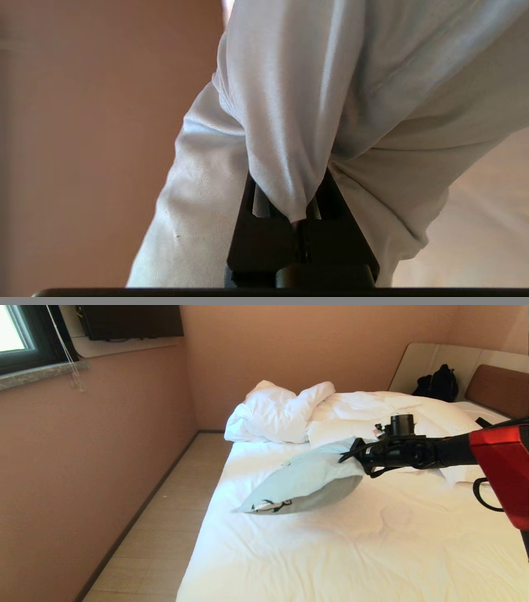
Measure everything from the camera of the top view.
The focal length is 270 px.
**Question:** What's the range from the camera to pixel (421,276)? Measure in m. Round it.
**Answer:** 0.34 m

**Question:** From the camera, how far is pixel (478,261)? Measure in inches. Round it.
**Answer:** 12 in

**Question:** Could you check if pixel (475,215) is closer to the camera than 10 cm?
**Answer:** No

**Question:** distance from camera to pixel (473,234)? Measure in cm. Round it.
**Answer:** 30 cm

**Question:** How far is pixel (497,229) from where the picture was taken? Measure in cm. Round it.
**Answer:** 28 cm

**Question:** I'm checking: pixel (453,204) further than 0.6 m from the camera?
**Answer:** No

